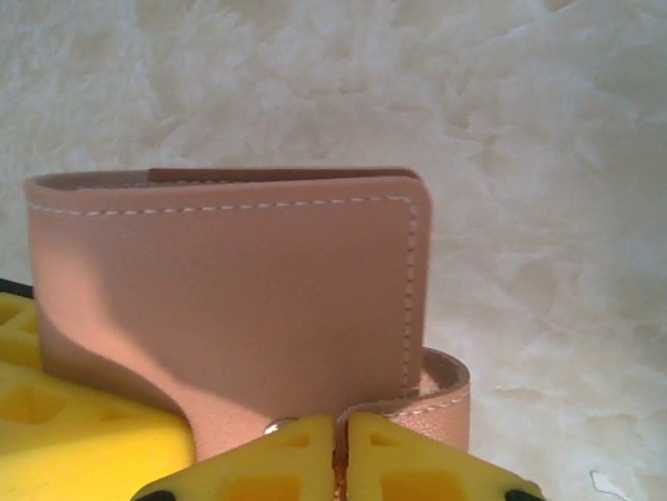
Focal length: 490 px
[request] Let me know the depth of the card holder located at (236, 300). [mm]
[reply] approx. 87 mm
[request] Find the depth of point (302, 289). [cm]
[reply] approx. 9 cm
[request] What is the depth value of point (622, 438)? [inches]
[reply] approx. 8 in
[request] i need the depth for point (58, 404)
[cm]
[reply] approx. 9 cm
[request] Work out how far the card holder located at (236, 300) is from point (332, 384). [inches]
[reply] approx. 1 in
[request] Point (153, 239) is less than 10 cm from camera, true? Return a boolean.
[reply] true
